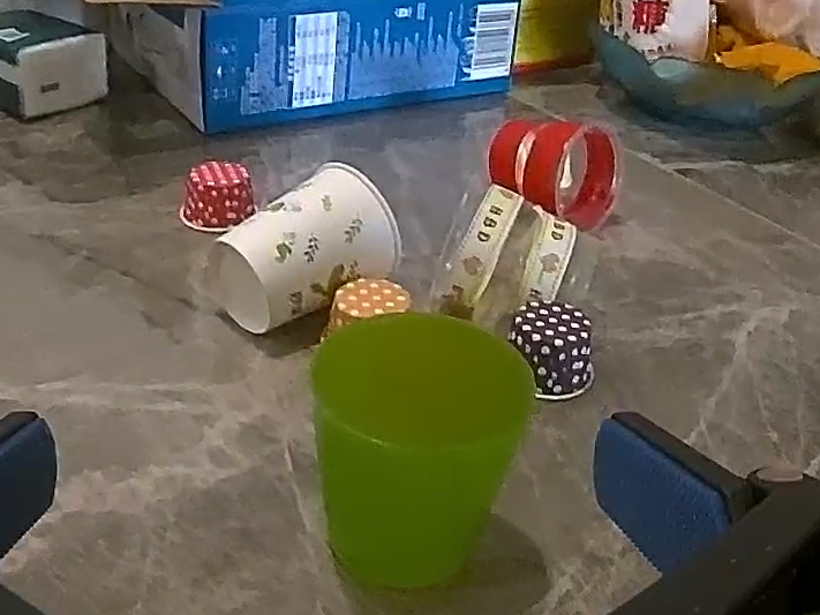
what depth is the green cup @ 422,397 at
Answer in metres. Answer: 0.301 m
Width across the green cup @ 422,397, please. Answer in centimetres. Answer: 6.4 cm
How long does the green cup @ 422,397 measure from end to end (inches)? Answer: 3.9 in
